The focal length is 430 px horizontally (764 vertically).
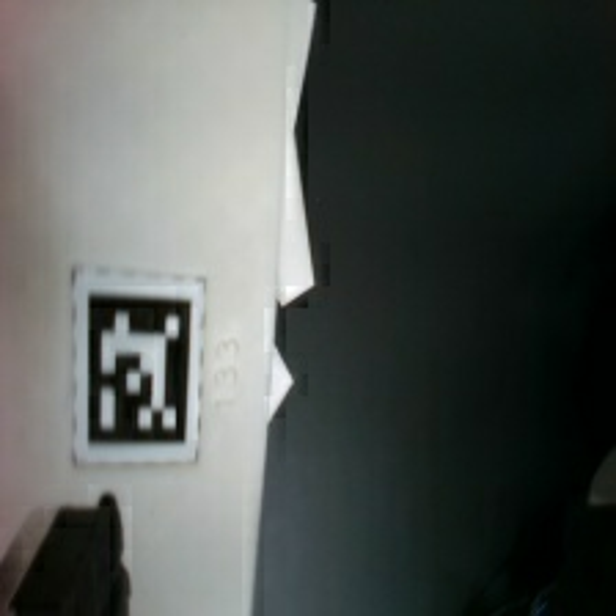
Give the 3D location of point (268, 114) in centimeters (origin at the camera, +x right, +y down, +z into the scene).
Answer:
(-1.0, -2.3, 9.3)

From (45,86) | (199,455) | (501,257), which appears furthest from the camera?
(501,257)

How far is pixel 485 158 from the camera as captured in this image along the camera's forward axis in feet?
1.009

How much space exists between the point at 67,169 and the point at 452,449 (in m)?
0.321

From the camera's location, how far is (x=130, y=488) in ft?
0.316

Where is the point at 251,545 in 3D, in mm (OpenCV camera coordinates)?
(-15, 34, 109)

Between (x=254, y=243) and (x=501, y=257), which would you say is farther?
(x=501, y=257)

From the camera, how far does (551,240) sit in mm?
346

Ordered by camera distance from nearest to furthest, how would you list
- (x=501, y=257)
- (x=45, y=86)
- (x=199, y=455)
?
(x=45, y=86) → (x=199, y=455) → (x=501, y=257)

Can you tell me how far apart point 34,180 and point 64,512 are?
0.039 meters

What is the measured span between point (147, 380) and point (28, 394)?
2.2 cm

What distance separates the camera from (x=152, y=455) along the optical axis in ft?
0.317

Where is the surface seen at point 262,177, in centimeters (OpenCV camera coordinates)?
(-1.1, -1.5, 9.5)

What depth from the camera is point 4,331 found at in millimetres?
84

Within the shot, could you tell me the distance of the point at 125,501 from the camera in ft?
0.317

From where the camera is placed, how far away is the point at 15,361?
0.085 m

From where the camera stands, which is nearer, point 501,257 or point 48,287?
point 48,287

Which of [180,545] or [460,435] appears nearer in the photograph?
[180,545]

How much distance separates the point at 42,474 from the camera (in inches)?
3.56

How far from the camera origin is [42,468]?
9.0 cm

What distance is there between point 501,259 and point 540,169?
47 mm

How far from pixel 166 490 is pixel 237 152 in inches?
1.81

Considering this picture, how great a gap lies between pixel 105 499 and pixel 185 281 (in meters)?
0.032
